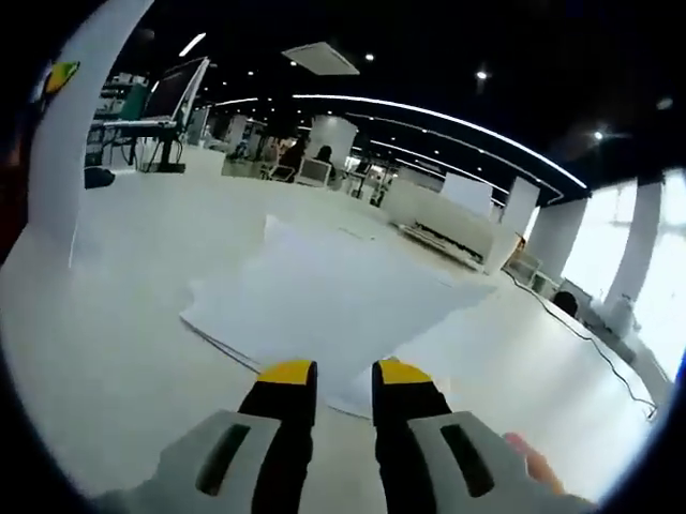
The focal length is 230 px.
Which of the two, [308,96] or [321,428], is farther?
[308,96]

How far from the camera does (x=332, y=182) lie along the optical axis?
134.97 inches

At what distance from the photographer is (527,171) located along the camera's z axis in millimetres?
3594

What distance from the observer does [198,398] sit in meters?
0.075

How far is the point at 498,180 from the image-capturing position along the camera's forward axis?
448.2 cm

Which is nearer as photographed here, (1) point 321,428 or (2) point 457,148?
(1) point 321,428

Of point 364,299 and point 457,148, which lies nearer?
point 364,299

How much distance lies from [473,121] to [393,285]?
423.4cm

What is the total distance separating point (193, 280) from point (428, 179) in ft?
18.178

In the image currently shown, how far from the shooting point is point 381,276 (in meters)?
0.285

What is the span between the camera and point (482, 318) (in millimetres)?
268

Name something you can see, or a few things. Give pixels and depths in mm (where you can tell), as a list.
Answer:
- white printer (450, 222): 604 mm
- black cable (585, 337)
- white table (118, 353)

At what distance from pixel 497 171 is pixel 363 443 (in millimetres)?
6341

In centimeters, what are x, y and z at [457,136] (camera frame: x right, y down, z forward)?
(260.0, -282.9, 412.6)

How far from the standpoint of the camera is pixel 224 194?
0.406m

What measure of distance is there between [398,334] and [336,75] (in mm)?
4681

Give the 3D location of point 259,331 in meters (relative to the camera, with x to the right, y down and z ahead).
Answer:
(-0.054, 0.046, 0.134)

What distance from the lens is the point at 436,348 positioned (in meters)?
0.176
